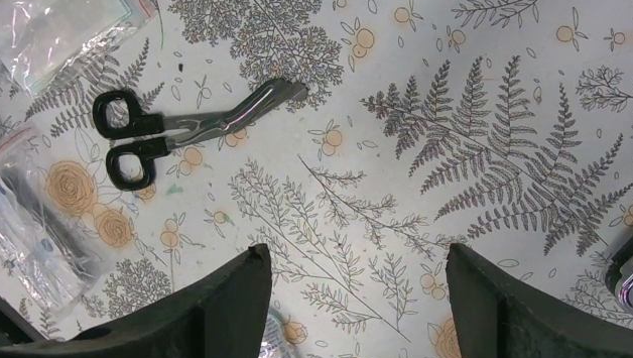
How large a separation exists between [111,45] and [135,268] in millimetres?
150

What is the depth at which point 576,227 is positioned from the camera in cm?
23.6

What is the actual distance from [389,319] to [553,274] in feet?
0.34

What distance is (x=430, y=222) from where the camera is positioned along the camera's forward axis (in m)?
0.26

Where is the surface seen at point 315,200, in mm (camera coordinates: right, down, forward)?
(0, 13, 275)

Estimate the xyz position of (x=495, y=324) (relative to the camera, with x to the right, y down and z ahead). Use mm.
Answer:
(39, 32, 90)

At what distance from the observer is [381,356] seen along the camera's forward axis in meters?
0.28

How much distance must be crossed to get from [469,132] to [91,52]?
24.6cm

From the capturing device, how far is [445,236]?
0.843 ft

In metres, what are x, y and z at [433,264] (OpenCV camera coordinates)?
(0.073, 0.053, 0.261)

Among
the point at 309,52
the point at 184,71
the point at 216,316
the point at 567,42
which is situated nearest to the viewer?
the point at 216,316

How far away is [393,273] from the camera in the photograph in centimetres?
26.9

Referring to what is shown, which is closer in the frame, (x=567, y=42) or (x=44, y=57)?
(x=567, y=42)

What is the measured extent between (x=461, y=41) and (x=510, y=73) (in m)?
0.03

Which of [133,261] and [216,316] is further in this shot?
[133,261]

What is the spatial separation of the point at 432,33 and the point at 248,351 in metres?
0.20

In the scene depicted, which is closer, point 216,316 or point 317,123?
point 216,316

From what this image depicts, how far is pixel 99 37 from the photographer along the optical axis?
0.30 metres

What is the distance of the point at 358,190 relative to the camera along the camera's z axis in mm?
267

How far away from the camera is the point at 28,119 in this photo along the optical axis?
322 mm

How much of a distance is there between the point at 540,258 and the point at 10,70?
36.7cm

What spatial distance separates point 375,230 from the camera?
0.27 m

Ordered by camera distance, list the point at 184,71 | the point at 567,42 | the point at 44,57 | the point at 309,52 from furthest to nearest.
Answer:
the point at 44,57 > the point at 184,71 > the point at 309,52 > the point at 567,42
